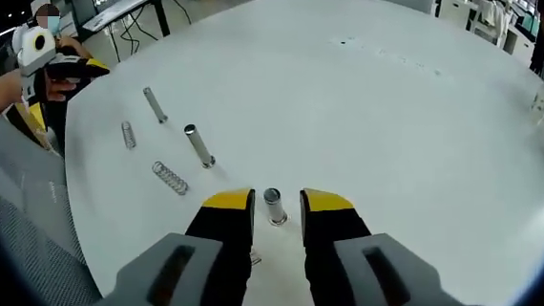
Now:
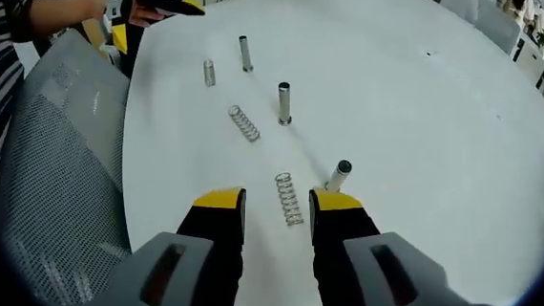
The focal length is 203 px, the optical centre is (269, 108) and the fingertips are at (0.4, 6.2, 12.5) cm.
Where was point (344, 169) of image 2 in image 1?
[271, 199]
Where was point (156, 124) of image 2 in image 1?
[98, 201]
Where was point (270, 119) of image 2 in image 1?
[194, 165]
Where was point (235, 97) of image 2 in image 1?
[156, 152]
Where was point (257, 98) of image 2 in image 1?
[177, 148]
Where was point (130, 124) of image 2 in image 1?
[75, 205]
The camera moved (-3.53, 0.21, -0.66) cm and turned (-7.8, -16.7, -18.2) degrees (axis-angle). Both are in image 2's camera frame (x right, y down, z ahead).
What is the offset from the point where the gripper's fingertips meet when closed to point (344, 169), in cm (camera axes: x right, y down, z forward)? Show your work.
Same point in image 1: (271, 199)
Lens distortion: too large to triangulate
Estimated depth: about 14.7 cm
Right of the camera: about 5.9 cm
Down from the camera: about 4.8 cm
From the fingertips = (right, down, depth) - fingertips = (5.9, 4.8, 14.7) - (0.4, 6.2, 12.5) = (5.5, -1.4, 2.2) cm
Between the fingers? no
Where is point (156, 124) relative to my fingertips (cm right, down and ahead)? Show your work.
Same point in image 1: (98, 201)
Lens distortion: too large to triangulate
Estimated depth: about 25.6 cm
Right of the camera: about -16.2 cm
Down from the camera: about 2.3 cm
From the fingertips = (right, down, depth) - fingertips = (-16.2, 2.3, 25.6) - (0.4, 6.2, 12.5) = (-16.6, -3.9, 13.1) cm
Between the fingers? no
